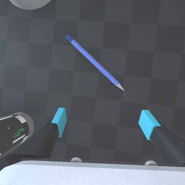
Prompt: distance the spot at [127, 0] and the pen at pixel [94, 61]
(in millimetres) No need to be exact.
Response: 119

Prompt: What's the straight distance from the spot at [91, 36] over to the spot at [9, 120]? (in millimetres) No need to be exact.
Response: 191

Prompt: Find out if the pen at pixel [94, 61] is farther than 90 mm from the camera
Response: Yes.

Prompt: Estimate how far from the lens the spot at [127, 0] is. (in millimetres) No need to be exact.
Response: 177

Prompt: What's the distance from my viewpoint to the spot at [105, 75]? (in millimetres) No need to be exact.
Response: 176

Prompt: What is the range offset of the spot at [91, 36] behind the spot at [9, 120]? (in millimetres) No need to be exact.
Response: 29

